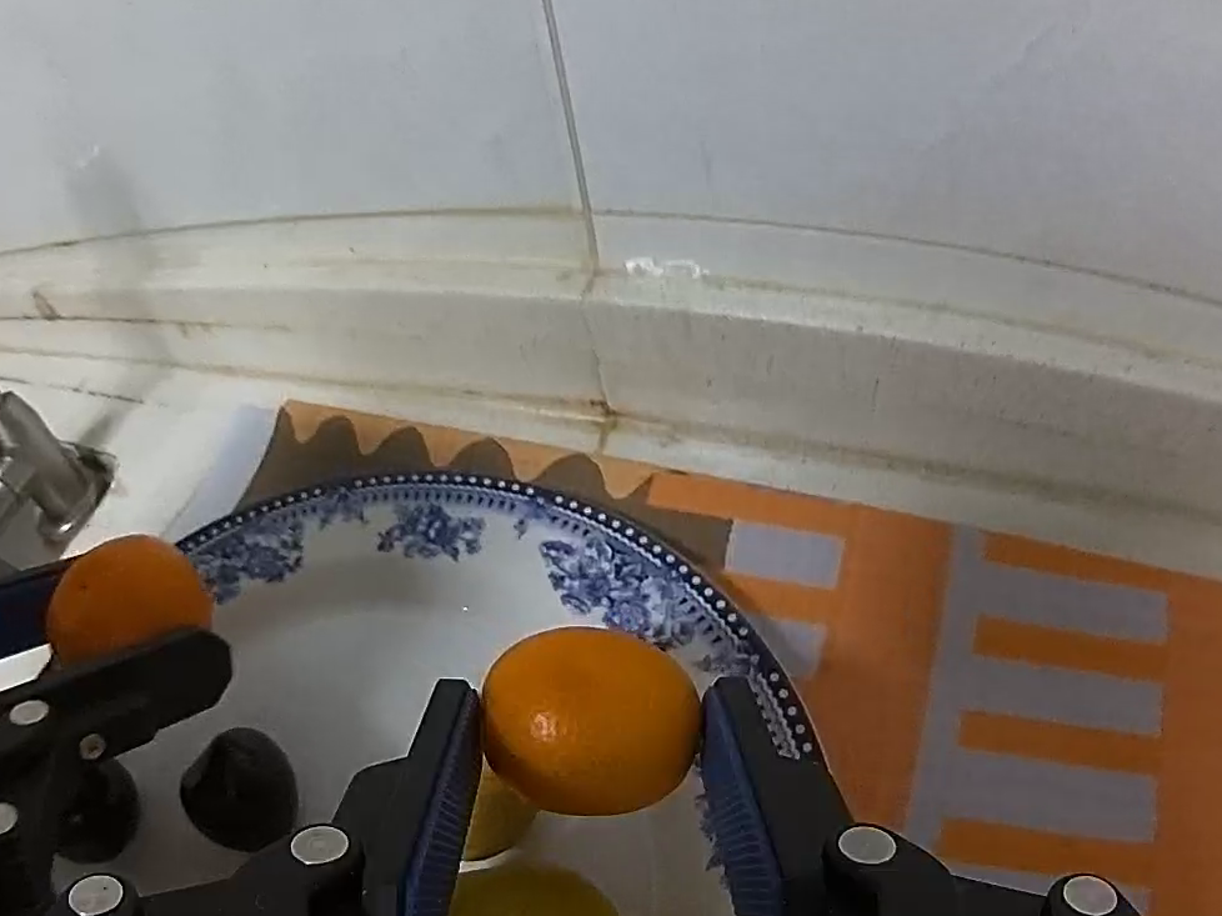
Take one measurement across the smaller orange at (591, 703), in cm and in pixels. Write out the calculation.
Actual span ≈ 2.9 cm
Edge pixels: (591, 627), (591, 816)
Apparent span = 816 − 627 = 189 px
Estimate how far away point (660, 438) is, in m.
0.22
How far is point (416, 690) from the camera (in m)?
0.17
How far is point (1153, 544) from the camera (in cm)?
16.5
